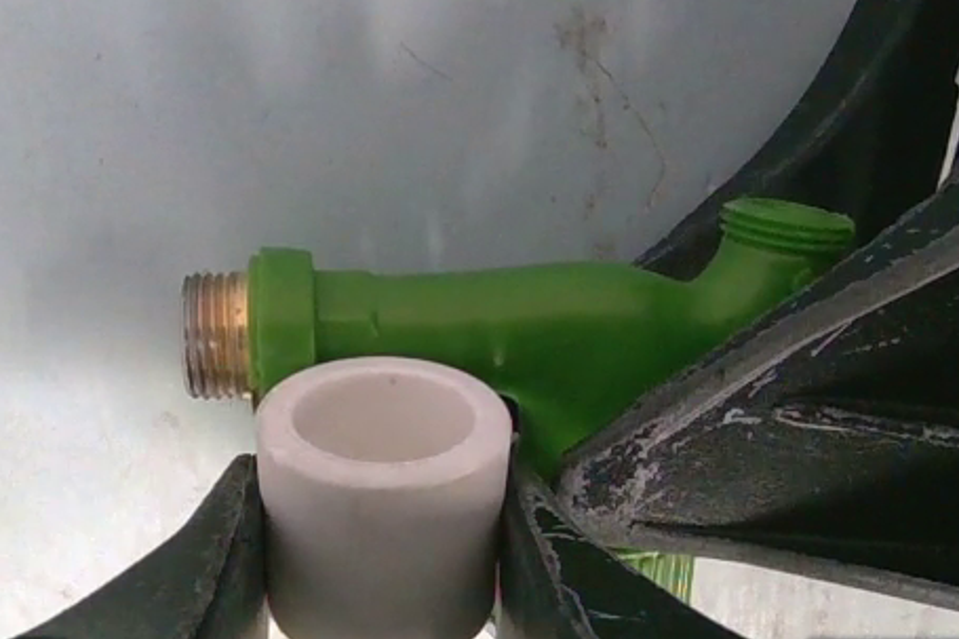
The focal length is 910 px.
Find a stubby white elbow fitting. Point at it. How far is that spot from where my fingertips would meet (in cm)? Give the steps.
Where the fingertips would meet: pixel (392, 479), depth ≈ 14.9 cm
Stubby white elbow fitting: pixel (384, 431), depth ≈ 12.9 cm
Forward = object depth - fingertip depth = 12.9 - 14.9 = -2.0 cm
Right of the fingertips ≈ -0.1 cm
Down from the fingertips ≈ -0.9 cm
Total distance = √(forward² + right² + down²) = √((-2.0)² + (-0.1)² + (-0.9)²) = 2.2 cm
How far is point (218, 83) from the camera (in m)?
0.152
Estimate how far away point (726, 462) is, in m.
0.128
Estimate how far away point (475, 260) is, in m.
0.175
